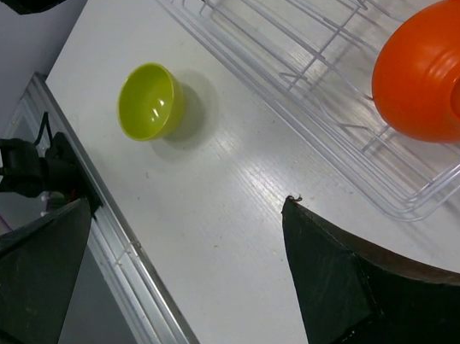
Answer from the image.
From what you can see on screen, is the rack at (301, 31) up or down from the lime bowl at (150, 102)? up
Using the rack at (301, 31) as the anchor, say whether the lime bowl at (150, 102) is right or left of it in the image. left
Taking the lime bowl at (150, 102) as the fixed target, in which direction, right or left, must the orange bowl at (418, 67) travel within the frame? left
